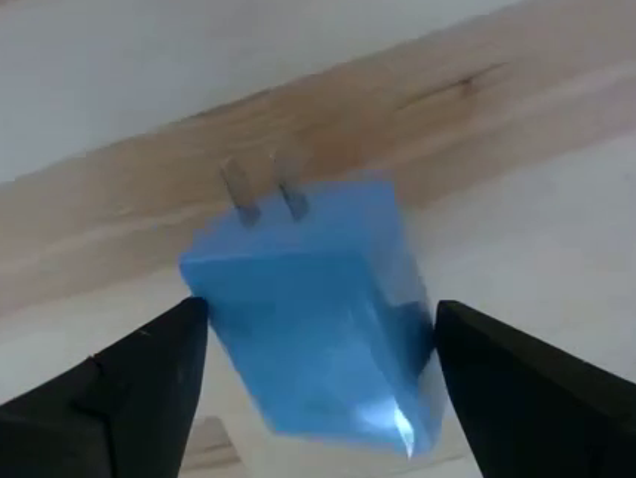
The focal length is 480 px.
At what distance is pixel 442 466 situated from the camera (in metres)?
0.165

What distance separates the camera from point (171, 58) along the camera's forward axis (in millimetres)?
108

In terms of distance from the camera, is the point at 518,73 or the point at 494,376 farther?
the point at 518,73

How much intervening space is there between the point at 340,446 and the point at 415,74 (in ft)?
0.379

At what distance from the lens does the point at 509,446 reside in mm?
81

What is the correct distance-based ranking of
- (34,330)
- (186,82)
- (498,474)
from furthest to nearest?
(34,330)
(186,82)
(498,474)

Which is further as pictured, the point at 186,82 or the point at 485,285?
the point at 485,285

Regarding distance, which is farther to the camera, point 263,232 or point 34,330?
point 34,330

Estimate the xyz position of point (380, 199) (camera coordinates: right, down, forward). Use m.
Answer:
(0.014, -0.009, 0.114)

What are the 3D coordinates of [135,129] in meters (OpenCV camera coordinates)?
(-0.044, -0.026, 0.113)

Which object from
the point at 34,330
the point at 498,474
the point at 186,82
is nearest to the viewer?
the point at 498,474

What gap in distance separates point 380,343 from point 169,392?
0.043 m

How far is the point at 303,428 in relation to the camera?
115 millimetres

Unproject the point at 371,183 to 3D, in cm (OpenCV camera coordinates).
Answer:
(1.3, -1.4, 12.1)

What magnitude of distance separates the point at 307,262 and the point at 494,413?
0.042 meters

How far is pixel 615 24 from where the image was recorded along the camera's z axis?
0.114 m

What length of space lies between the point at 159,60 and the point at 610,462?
10.9 centimetres

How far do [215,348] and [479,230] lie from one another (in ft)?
0.264

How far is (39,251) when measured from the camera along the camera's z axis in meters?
0.123

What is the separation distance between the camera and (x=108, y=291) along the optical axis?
13.0 centimetres

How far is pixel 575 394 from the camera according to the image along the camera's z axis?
0.067 metres

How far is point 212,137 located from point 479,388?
0.080 metres

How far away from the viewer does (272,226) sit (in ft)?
0.348
